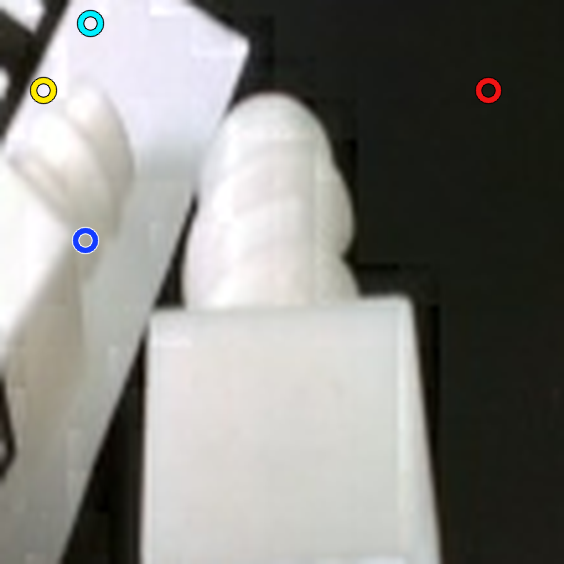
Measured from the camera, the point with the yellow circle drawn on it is 22.4 centimeters away.
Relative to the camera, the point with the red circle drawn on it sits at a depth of 24.2 centimeters.
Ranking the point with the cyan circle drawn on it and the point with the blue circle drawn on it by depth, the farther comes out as the point with the cyan circle drawn on it.
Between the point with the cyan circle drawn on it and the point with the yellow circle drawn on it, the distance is 1.9 centimeters.
